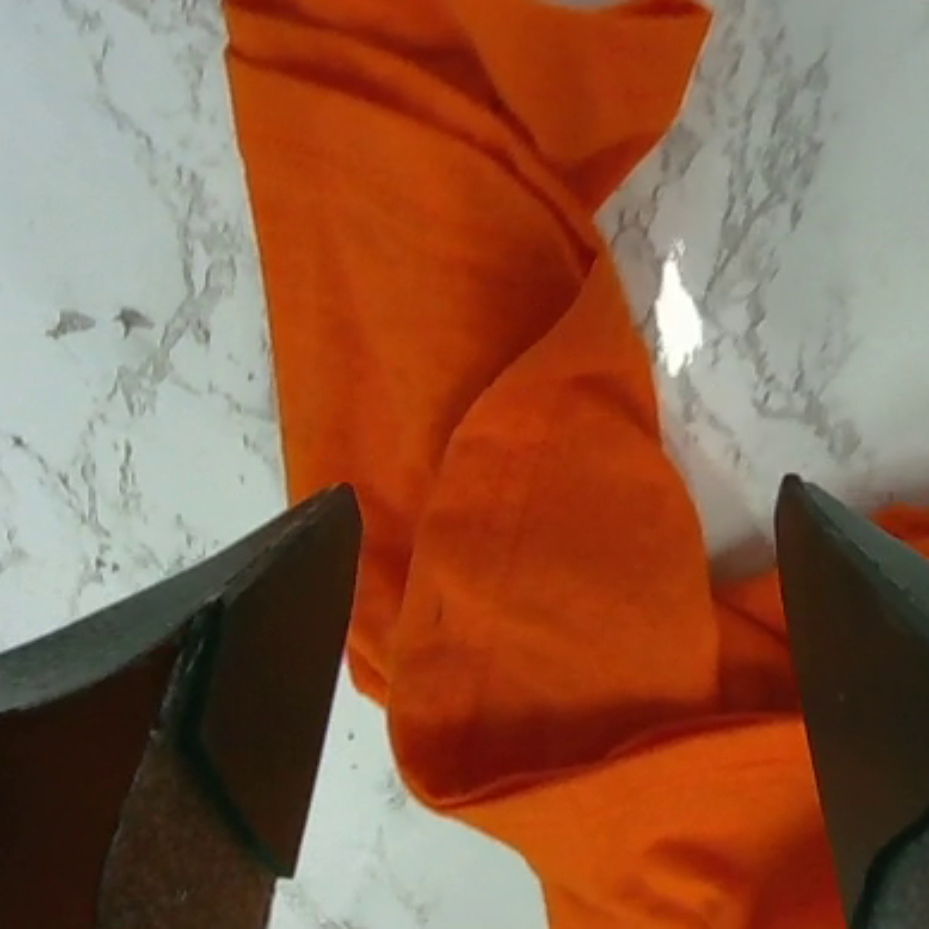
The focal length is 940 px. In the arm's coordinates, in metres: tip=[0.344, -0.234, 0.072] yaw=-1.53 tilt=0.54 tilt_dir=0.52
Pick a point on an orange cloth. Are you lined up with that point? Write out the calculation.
Orange cloth: at (593, 703)
Spot straight below the gripper: (628, 388)
Offset right in the picture: about 0.000 m
Offset up in the picture: about -0.059 m
Picture right, in the arm's axes = (cos(yaw), sin(yaw)) = (cos(-1.53), sin(-1.53)) = (0.041, -0.999)
Picture up, in the arm's axes = (-sin(yaw), cos(yaw)) = (0.999, 0.041)
Move = offset right * picture right + offset up * picture up = 0.000 * (0.041, -0.999) + (-0.059) * (0.999, 0.041) = (-0.059, -0.002) m
New position = tip + move = (0.344, -0.234) + (-0.059, -0.002) = (0.285, -0.236) m
Length of the move = sqrt((-0.059)^2 + (-0.002)^2) = 0.059 m
Lined up (within 0.02 m)? 0.059 >= 0.02, so no
